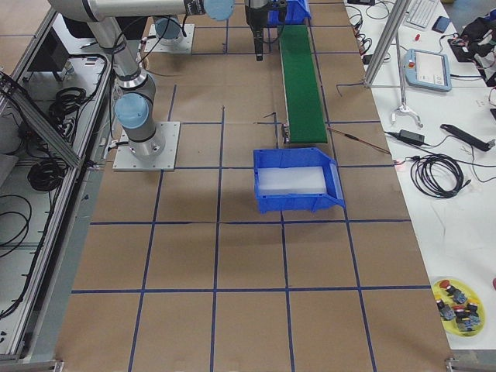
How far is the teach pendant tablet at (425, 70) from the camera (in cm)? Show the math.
True span ≈ 24.2 cm
Edges: (402, 68), (448, 72)
Span in the image = sqrt((448 - 402)^2 + (72 - 68)^2) = 46 px
Focal length ≈ 290 px
Depth = focal length * true span / span in the image = 290 * 24.2 / 46 = 152.6 cm
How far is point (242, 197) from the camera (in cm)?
111.4
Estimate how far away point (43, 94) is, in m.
2.302
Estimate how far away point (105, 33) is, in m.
0.895
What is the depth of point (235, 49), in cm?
155.9
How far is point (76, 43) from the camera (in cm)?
282.0
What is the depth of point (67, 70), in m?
2.380
